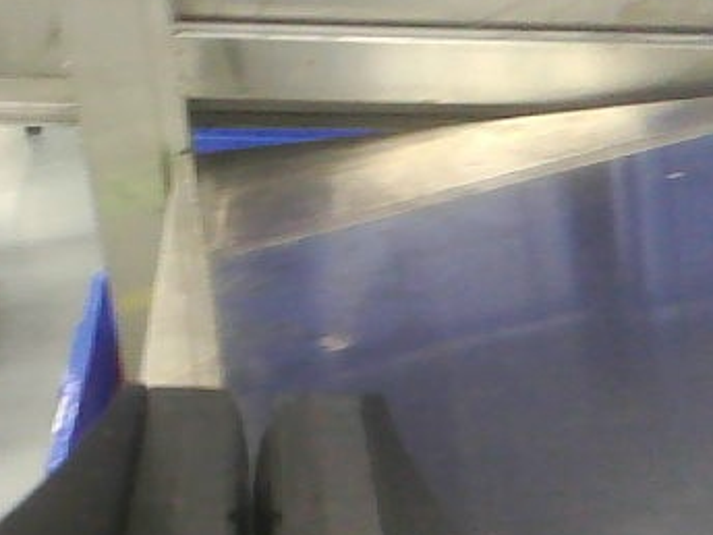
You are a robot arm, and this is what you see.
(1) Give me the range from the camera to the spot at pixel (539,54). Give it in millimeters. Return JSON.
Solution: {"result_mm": 629}
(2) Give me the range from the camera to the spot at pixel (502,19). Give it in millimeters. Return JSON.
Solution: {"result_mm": 653}
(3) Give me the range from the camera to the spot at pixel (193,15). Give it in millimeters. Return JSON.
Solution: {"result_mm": 618}
